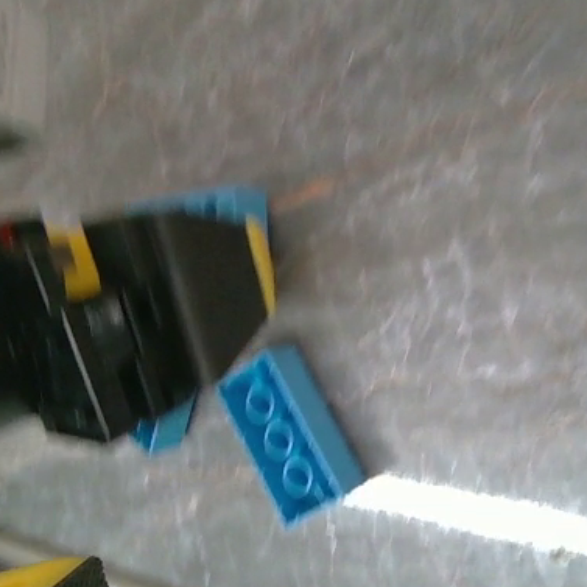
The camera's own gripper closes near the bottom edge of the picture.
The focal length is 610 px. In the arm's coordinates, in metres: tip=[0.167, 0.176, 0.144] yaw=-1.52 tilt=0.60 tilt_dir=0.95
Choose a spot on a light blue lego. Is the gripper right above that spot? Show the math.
Light blue lego: at (299, 447)
Where the gripper would land: (566, 428)
Offset right in the picture ≈ -0.098 m
Offset up in the picture ≈ -0.013 m
Picture right, in the arm's axes = (cos(yaw), sin(yaw)) = (cos(-1.52), sin(-1.52)) = (0.051, -0.999)
Picture up, in the arm's axes = (-sin(yaw), cos(yaw)) = (0.999, 0.051)
Move = offset right * picture right + offset up * picture up = -0.098 * (0.051, -0.999) + (-0.013) * (0.999, 0.051) = (-0.018, 0.097) m
Goal = tip + move = (0.167, 0.176) + (-0.018, 0.097) = (0.149, 0.273) m
Length of the move = sqrt((-0.018)^2 + 0.097^2) = 0.099 m
Lined up (within 0.02 m)? 0.099 >= 0.02, so no
